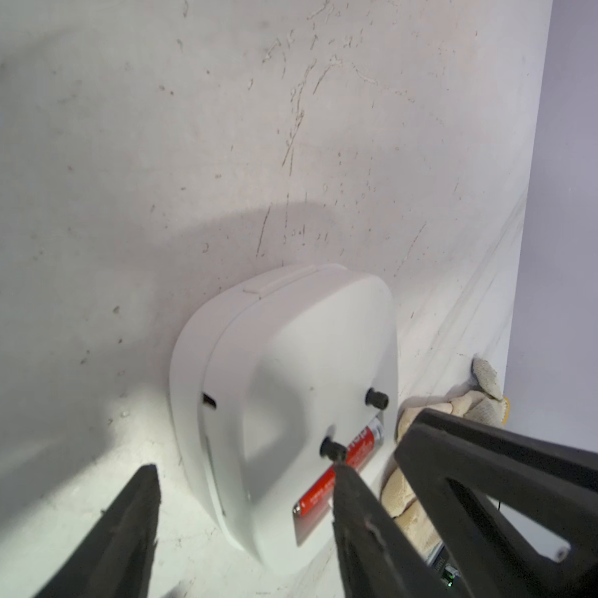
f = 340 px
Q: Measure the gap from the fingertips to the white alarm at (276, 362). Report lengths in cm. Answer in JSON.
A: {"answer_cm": 3.4}
